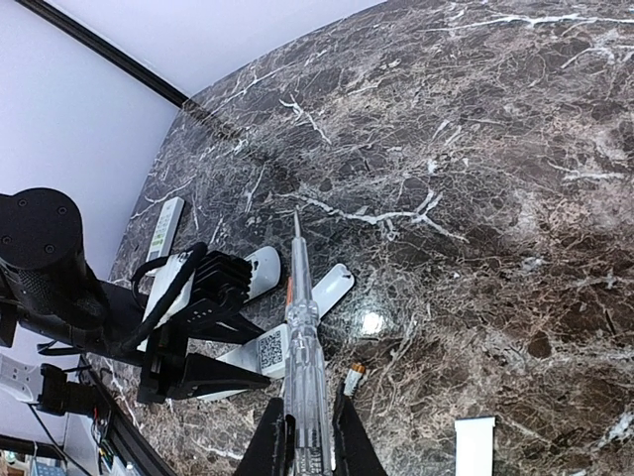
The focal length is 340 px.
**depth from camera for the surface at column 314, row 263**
around 316 mm

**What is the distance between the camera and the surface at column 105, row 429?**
around 451 mm

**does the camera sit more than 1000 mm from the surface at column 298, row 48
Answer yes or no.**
no

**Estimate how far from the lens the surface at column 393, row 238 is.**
around 272 mm

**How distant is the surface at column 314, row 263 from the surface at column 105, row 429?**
around 489 mm

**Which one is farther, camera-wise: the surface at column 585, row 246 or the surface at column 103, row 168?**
the surface at column 103, row 168

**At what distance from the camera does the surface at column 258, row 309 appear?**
around 339 mm

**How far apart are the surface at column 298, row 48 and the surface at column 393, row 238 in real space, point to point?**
around 424 mm

